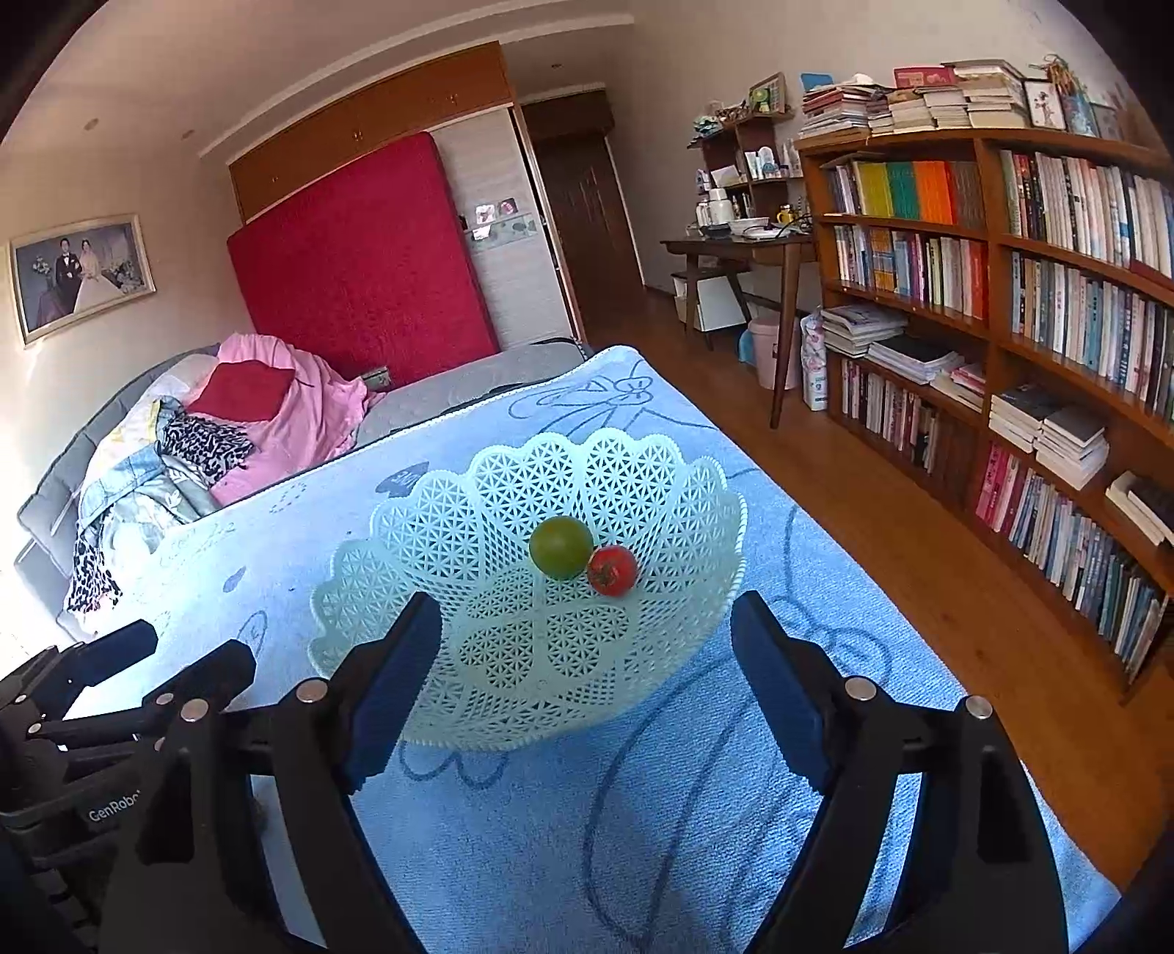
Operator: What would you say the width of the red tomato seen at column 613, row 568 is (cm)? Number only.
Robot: 2.6
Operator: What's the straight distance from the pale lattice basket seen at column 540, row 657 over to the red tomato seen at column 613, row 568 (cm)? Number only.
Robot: 5.8
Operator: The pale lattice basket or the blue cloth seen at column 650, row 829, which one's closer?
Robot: blue cloth
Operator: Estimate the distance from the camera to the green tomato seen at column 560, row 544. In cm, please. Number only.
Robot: 24.5
